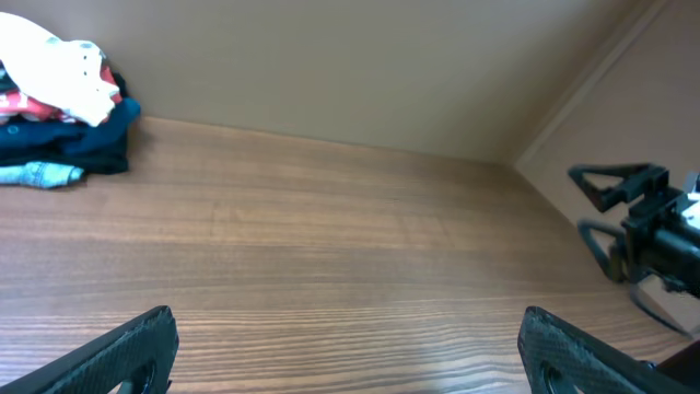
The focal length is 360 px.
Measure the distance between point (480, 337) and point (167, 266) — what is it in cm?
48.9

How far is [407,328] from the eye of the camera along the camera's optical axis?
21.20 inches

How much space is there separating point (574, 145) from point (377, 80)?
61.2 cm

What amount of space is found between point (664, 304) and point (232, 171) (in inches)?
39.09

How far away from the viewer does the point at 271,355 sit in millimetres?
443

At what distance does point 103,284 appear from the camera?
1.468 ft

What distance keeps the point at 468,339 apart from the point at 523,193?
2.081ft

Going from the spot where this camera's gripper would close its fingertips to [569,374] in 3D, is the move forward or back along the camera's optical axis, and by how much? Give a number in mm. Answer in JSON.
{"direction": "back", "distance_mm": 19}

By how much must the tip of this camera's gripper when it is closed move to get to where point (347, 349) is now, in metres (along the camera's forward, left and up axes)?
(0.386, 0.005, -0.172)

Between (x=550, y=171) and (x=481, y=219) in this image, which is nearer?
(x=481, y=219)

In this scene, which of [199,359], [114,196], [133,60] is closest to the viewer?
[199,359]

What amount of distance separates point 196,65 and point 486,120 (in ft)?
2.532

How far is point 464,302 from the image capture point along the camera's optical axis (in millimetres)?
620

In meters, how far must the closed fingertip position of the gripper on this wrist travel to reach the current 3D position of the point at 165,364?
0.048

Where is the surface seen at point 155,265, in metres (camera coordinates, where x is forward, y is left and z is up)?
(0.491, 0.272, -0.094)

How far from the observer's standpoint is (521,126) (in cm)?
107.4

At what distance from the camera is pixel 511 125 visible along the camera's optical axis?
1.060 metres

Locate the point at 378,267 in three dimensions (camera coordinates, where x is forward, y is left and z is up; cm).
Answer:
(62.4, -4.8, -12.2)

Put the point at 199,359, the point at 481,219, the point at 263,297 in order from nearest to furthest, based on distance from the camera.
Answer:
the point at 199,359, the point at 263,297, the point at 481,219

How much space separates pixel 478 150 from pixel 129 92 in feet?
3.061

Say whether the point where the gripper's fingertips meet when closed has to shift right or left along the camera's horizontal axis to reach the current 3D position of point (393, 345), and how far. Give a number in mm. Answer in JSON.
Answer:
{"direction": "right", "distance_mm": 61}

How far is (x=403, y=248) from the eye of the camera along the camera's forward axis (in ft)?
2.236

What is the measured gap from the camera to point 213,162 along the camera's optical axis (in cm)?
71.6

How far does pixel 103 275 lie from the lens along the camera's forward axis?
457 mm

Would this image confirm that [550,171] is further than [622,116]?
Yes

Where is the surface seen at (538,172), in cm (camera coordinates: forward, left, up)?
(110.8, -58.7, 8.0)

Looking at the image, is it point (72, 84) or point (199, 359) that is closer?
point (199, 359)
